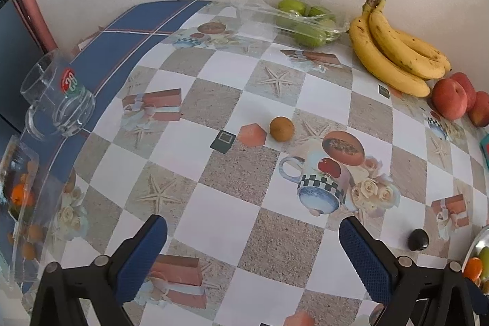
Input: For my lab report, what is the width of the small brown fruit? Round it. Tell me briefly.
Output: 3 centimeters, roughly.
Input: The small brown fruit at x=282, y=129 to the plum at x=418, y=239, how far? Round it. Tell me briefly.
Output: Somewhere around 19 centimeters.
